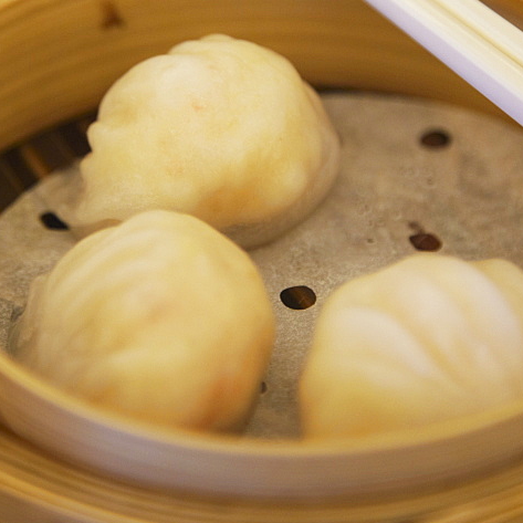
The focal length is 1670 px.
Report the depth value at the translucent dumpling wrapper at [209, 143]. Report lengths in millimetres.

approximately 330 millimeters

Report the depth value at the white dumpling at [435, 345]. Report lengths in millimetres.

approximately 284 millimeters

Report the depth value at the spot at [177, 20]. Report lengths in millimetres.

approximately 366 millimeters

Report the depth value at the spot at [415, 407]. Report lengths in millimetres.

approximately 278 millimeters

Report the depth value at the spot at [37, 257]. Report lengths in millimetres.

approximately 337 millimeters

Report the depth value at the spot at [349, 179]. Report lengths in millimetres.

approximately 356 millimeters

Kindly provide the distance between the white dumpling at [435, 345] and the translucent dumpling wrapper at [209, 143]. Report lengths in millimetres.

approximately 69 millimeters

